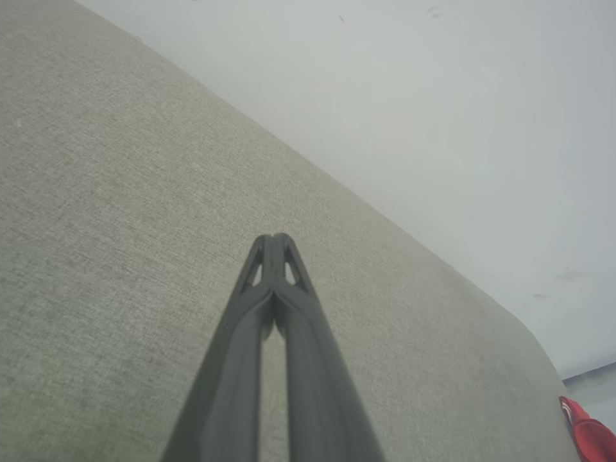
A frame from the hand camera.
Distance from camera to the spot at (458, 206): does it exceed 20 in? yes
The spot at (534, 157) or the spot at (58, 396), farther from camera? Looks like the spot at (534, 157).
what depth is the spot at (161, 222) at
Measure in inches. Somewhere near 8.5 in.
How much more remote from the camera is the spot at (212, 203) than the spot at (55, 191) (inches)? Approximately 3.1 in.
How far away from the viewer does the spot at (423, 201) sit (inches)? I'd estimate 27.4 in.
